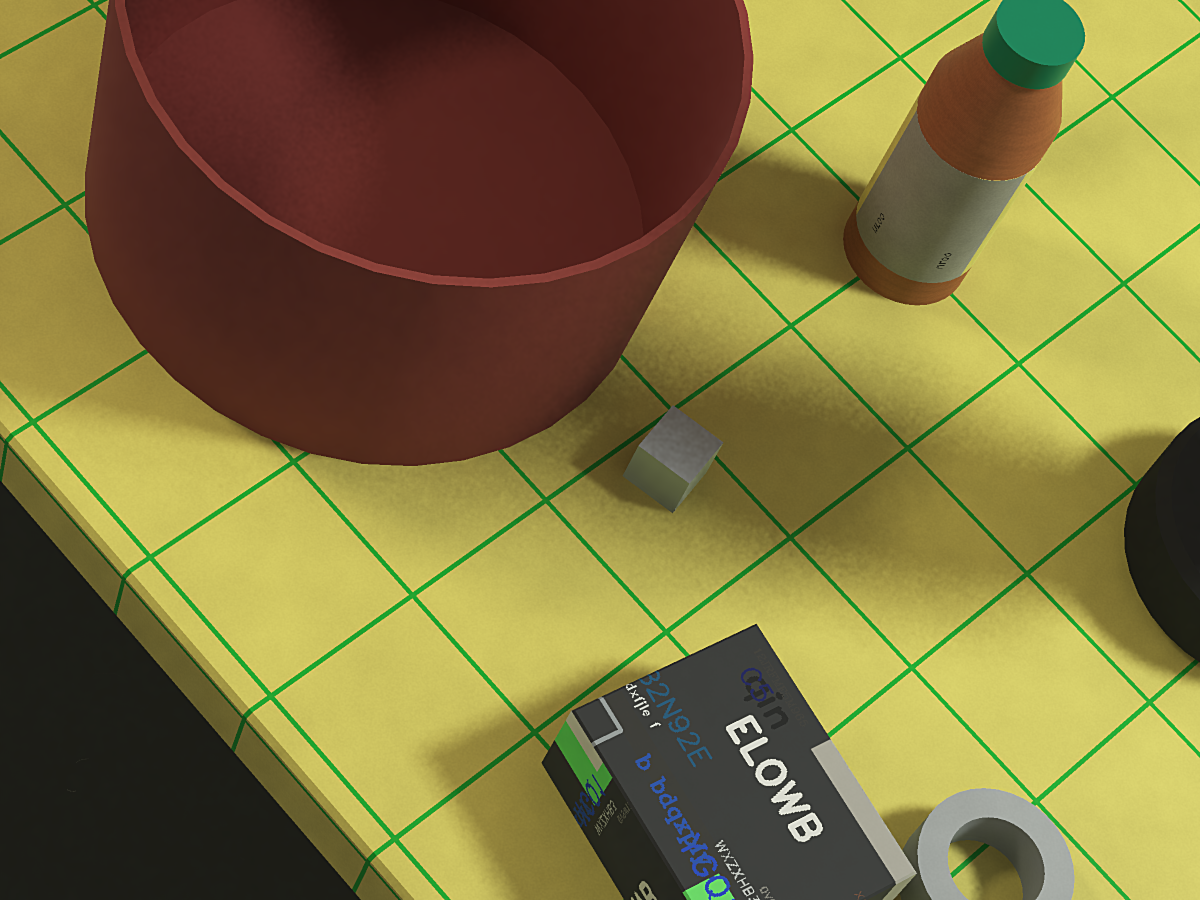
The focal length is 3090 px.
The distance between the camera and the bottle near 964,153 comes out to 39.7 inches.
The distance between the lens and point 462,203 is 41.4 inches.
From the viewpoint of this photo, the cube near 672,459 is 39.4 inches away.
Relative to the camera, point 619,172 sits at a depth of 42.3 inches.
The estimated depth of point 648,25 from the camera is 40.8 inches.
Along the camera's viewing axis, point 900,282 is 42.2 inches out.
The estimated distance from the bottle near 964,153 to point 900,282 is 3.0 inches.
In this image, the depth of point 429,27 is roughly 42.7 inches.
